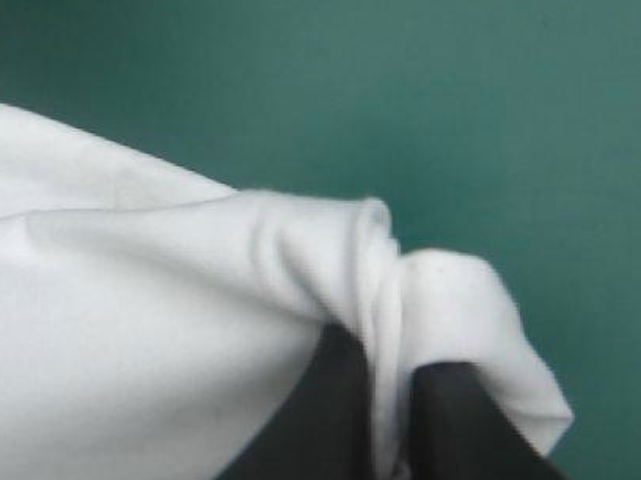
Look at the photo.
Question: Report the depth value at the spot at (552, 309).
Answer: That's 8 in.

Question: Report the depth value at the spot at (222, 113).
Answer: That's 8 in.

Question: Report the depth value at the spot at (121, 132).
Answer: That's 8 in.

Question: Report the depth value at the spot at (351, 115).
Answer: That's 8 in.

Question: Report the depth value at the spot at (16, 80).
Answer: That's 8 in.

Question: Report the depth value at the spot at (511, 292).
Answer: That's 8 in.

